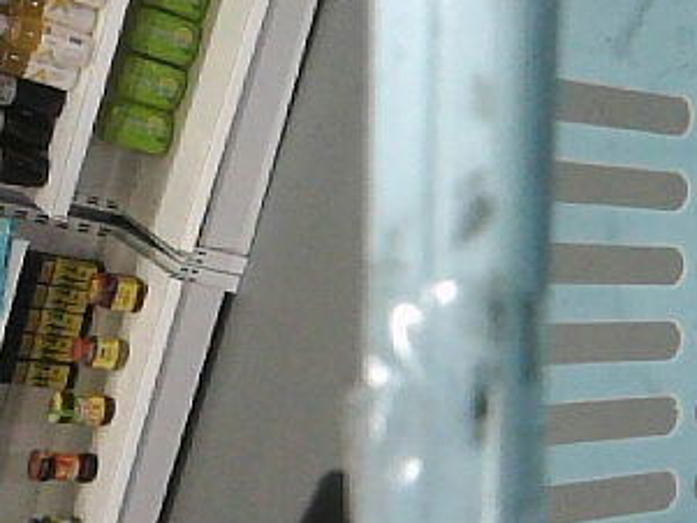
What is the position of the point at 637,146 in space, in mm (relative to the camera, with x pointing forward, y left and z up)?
(277, -71, 28)

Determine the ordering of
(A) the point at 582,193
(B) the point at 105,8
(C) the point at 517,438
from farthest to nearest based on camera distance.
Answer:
(B) the point at 105,8 → (A) the point at 582,193 → (C) the point at 517,438

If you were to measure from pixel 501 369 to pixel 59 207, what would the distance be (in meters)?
1.996

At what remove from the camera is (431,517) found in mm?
79

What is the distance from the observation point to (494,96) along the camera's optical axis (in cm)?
8.2

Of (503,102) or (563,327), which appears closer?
(503,102)

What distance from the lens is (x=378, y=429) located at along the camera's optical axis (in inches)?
3.26

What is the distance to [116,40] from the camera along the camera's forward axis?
197.1 cm

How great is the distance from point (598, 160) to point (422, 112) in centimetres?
19.7

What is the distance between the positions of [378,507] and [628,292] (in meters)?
0.212

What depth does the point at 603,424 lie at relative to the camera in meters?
0.281

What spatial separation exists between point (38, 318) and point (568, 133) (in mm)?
2109

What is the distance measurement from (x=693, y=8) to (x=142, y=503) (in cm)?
202.5

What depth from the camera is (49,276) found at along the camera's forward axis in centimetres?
225.4

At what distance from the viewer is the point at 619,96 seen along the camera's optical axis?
24.0cm

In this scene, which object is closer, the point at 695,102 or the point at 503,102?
the point at 503,102

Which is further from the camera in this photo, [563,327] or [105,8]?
[105,8]

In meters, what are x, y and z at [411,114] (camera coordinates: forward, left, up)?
(0.084, -0.005, 0.011)

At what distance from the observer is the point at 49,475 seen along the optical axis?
2162mm

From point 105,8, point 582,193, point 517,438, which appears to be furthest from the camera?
point 105,8

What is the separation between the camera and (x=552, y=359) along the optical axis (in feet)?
0.903

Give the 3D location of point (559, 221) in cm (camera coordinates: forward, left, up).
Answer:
(27.1, -5.0, 1.0)

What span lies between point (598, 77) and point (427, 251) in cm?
16.3
